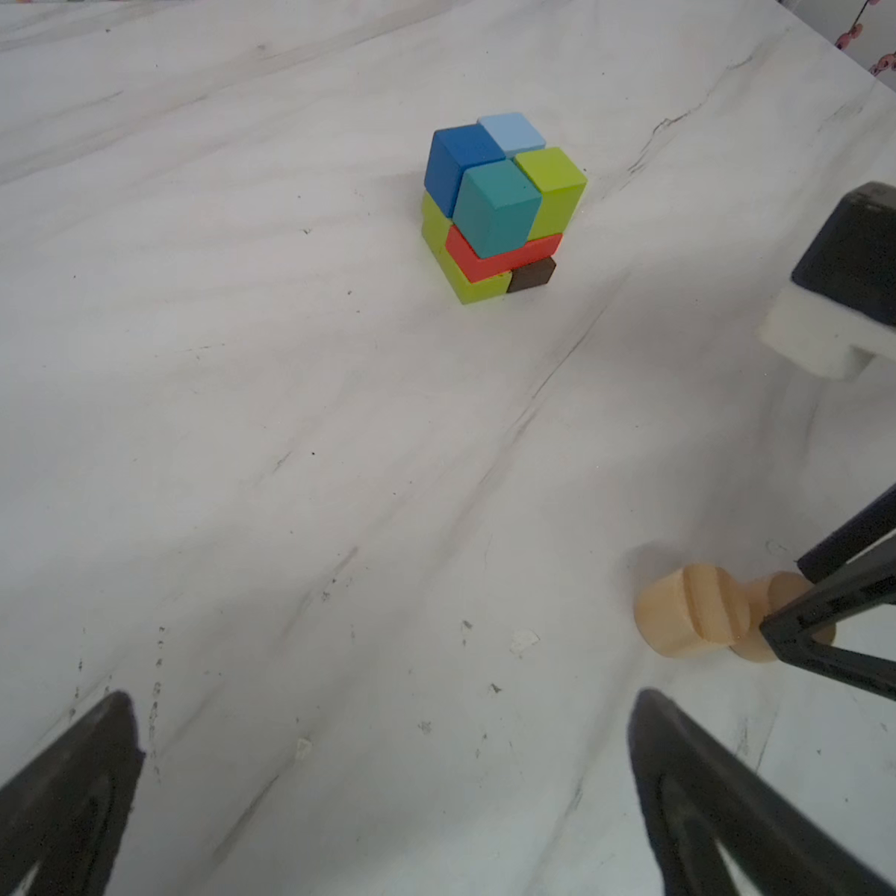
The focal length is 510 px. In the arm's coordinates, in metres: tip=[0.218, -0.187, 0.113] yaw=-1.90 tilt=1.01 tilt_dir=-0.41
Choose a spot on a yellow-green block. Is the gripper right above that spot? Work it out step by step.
Yellow-green block: pixel (549, 169)
Spot straight below the gripper: (346, 741)
Gap right in the image: about 0.096 m
Gap up in the image: about 0.242 m
Image right, in the arm's axes = (cos(yaw), sin(yaw)) = (cos(-1.90), sin(-1.90)) = (-0.323, -0.946)
Image up, in the arm's axes = (-sin(yaw), cos(yaw)) = (0.946, -0.323)
Move = gap right * image right + gap up * image up = 0.096 * (-0.323, -0.946) + 0.242 * (0.946, -0.323) = (0.198, -0.169) m
New position = tip + move = (0.218, -0.187) + (0.198, -0.169) = (0.416, -0.356) m
Length of the move = sqrt(0.198^2 + (-0.169)^2) = 0.260 m
Lined up (within 0.02 m)? 0.260 >= 0.02, so no
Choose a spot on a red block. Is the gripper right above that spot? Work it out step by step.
Red block: pixel (478, 269)
Spot straight below the gripper: (346, 741)
Gap right in the image: about 0.065 m
Gap up in the image: about 0.209 m
Image right, in the arm's axes = (cos(yaw), sin(yaw)) = (cos(-1.90), sin(-1.90)) = (-0.323, -0.946)
Image up, in the arm's axes = (-sin(yaw), cos(yaw)) = (0.946, -0.323)
Move = gap right * image right + gap up * image up = 0.065 * (-0.323, -0.946) + 0.209 * (0.946, -0.323) = (0.177, -0.129) m
New position = tip + move = (0.218, -0.187) + (0.177, -0.129) = (0.395, -0.316) m
Length of the move = sqrt(0.177^2 + (-0.129)^2) = 0.219 m
Lined up (within 0.02 m)? 0.219 >= 0.02, so no
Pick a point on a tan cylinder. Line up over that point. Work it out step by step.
Tan cylinder: pixel (693, 608)
Spot straight below the gripper: (346, 741)
Gap right in the image: about 0.129 m
Gap up in the image: about 0.039 m
Image right, in the arm's axes = (cos(yaw), sin(yaw)) = (cos(-1.90), sin(-1.90)) = (-0.323, -0.946)
Image up, in the arm's axes = (-sin(yaw), cos(yaw)) = (0.946, -0.323)
Move = gap right * image right + gap up * image up = 0.129 * (-0.323, -0.946) + 0.039 * (0.946, -0.323) = (-0.005, -0.135) m
New position = tip + move = (0.218, -0.187) + (-0.005, -0.135) = (0.213, -0.322) m
Length of the move = sqrt((-0.005)^2 + (-0.135)^2) = 0.135 m
Lined up before moving (within 0.02 m)? 0.135 >= 0.02, so no
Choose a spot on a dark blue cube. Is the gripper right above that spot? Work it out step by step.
Dark blue cube: pixel (464, 147)
Spot straight below the gripper: (346, 741)
Gap right in the image: about 0.051 m
Gap up in the image: about 0.252 m
Image right, in the arm's axes = (cos(yaw), sin(yaw)) = (cos(-1.90), sin(-1.90)) = (-0.323, -0.946)
Image up, in the arm's axes = (-sin(yaw), cos(yaw)) = (0.946, -0.323)
Move = gap right * image right + gap up * image up = 0.051 * (-0.323, -0.946) + 0.252 * (0.946, -0.323) = (0.222, -0.130) m
New position = tip + move = (0.218, -0.187) + (0.222, -0.130) = (0.440, -0.317) m
Length of the move = sqrt(0.222^2 + (-0.130)^2) = 0.257 m
Lined up (within 0.02 m)? 0.257 >= 0.02, so no
